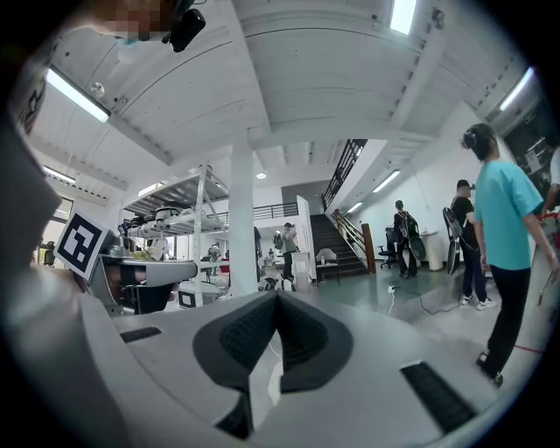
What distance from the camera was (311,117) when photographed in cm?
148.7

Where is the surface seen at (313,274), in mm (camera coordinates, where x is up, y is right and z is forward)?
(-1137, 728, 2752)

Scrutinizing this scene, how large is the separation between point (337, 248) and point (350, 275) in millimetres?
1128

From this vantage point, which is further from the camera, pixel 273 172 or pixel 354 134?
pixel 273 172

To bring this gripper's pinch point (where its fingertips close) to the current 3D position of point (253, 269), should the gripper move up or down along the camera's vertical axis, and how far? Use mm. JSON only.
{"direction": "down", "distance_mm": 437}

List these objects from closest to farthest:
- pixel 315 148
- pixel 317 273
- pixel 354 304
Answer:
pixel 354 304
pixel 317 273
pixel 315 148

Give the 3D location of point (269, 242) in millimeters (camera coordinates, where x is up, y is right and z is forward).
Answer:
(-1054, -606, 6850)

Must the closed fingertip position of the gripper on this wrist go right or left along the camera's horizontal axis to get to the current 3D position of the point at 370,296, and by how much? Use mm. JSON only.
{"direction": "right", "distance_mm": 1219}

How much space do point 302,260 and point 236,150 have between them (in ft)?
8.288

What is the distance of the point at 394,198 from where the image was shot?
2.872 metres

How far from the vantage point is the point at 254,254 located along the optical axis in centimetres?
140.8

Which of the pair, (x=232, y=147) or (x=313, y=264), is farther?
(x=313, y=264)

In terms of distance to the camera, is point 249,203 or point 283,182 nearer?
point 249,203

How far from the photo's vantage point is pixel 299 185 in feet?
22.565

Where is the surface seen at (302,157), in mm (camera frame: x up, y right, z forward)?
(3312, 1107, 6292)

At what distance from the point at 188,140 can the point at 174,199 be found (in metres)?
0.959

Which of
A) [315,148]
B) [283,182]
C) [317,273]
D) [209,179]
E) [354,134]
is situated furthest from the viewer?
[283,182]

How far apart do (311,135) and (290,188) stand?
5.428m

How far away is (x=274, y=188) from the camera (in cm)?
690.0

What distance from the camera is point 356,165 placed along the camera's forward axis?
269.6 centimetres

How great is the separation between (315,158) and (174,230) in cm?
679.5

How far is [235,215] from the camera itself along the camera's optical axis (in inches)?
52.29

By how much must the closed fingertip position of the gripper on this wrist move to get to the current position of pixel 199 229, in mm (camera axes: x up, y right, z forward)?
(1, -606, 795)

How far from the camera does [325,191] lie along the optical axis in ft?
21.754

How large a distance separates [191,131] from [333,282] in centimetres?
358.0

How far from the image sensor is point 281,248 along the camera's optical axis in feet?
10.954

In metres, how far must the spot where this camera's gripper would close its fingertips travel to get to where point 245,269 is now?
1.216
